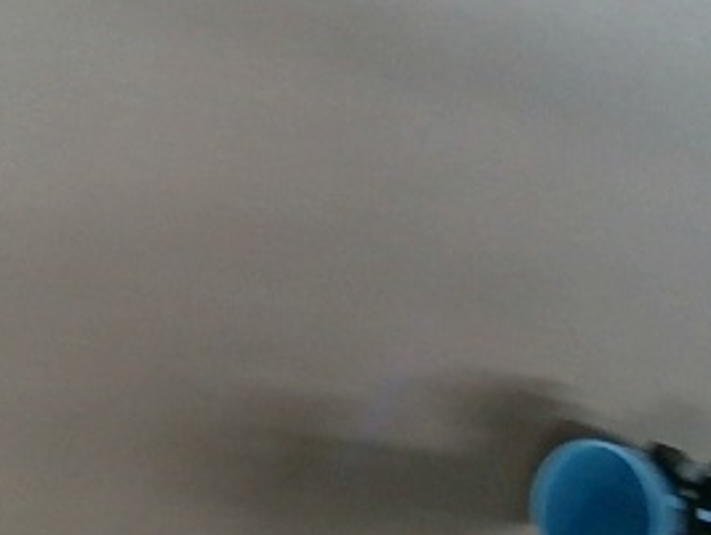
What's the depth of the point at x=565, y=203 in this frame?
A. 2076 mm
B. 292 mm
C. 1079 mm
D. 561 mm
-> D. 561 mm
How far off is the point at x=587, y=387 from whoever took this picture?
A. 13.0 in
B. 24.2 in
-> B. 24.2 in
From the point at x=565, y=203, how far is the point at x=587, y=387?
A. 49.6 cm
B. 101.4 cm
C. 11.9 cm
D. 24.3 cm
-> C. 11.9 cm
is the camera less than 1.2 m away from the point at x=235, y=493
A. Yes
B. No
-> A. Yes
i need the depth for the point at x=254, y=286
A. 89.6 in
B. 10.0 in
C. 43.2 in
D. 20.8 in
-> D. 20.8 in
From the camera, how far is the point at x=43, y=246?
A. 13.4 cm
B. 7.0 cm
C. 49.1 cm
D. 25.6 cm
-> C. 49.1 cm
